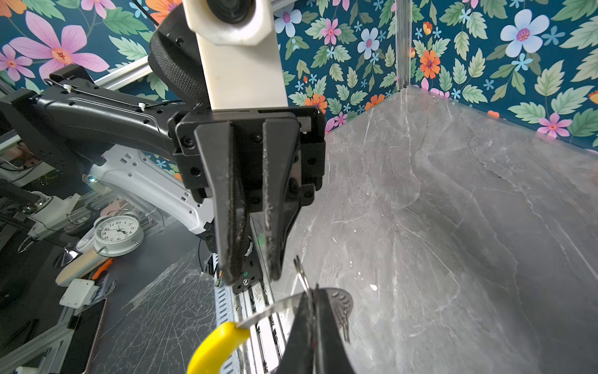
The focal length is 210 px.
| excess range of the surface at column 403, row 30 relative to the surface at column 78, row 33 | 28.0 centimetres |
| camera-to-surface at column 538, row 140 distance | 49.5 centimetres |
| the surface at column 78, row 33 to the surface at column 92, row 74 dist | 7.6 centimetres |
| distance from the surface at column 538, row 140 to the surface at column 403, row 30 | 51.4 centimetres |
